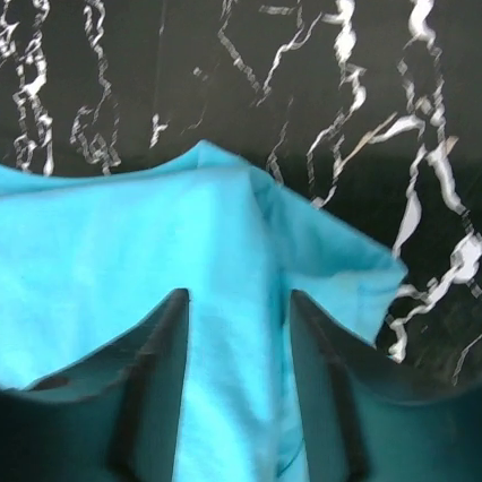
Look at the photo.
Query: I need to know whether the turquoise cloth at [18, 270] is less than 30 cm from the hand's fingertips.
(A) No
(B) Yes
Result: B
